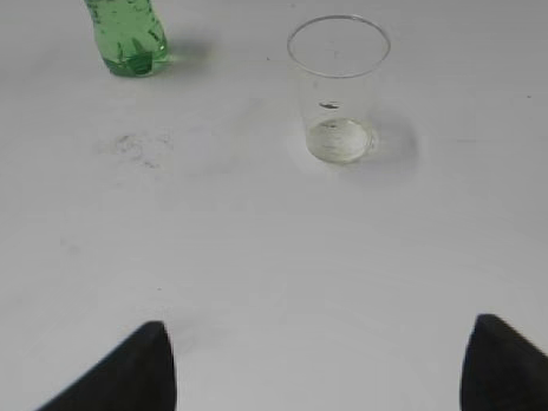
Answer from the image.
The cup at (339, 108) is on the left or the right of the end effector?
Options: left | right
Answer:
right
How far forward until the jaws are level with the cup at (339, 108)?
Options: 128 millimetres | 319 millimetres | 81 millimetres | 202 millimetres
Answer:
319 millimetres
